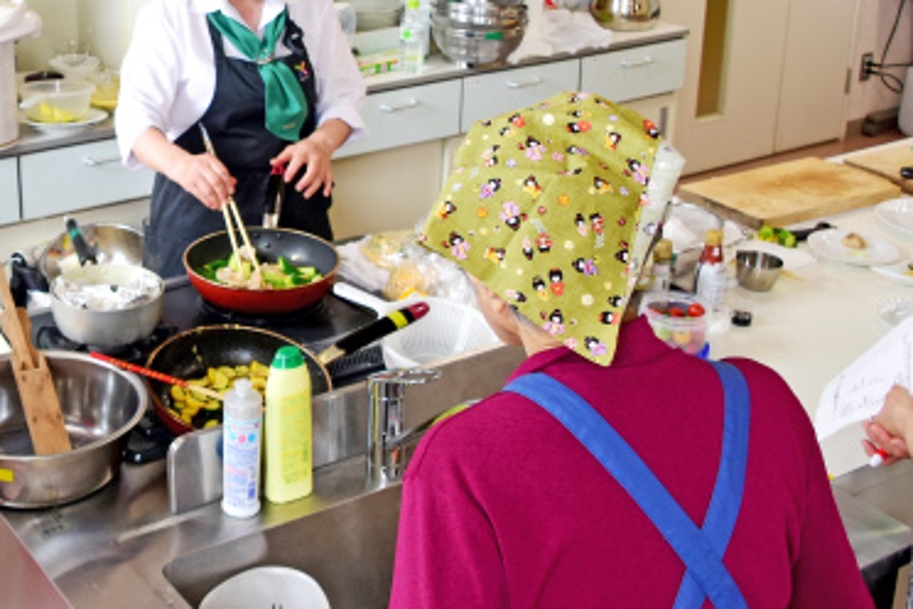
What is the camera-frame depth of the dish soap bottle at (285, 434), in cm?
183.4
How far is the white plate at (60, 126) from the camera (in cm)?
355.5
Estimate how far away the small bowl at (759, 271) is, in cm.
292.4
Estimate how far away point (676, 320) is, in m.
2.518
